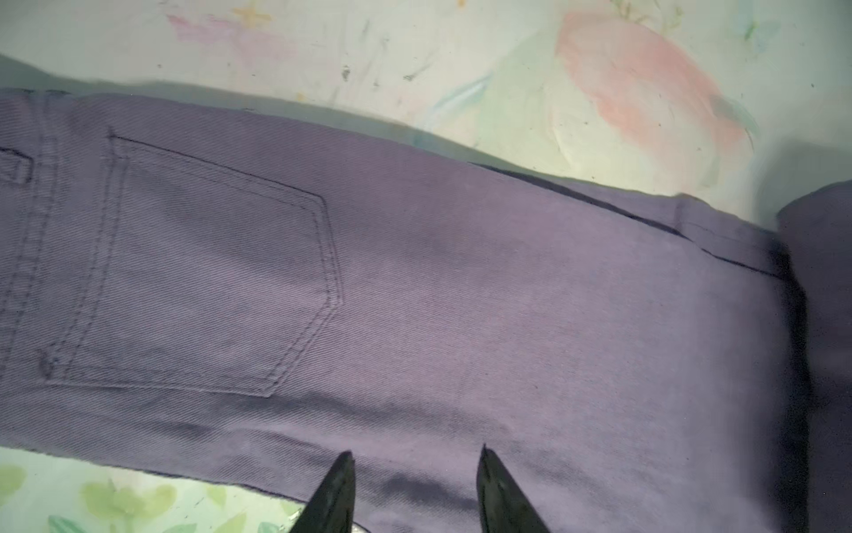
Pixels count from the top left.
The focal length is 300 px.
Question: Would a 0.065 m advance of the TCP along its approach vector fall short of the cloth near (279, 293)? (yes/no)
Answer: yes

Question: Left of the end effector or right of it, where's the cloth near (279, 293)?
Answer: left

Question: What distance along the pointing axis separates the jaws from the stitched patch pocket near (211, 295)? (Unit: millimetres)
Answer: 96 mm

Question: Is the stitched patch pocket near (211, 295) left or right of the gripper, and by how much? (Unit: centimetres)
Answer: left 12.6 cm

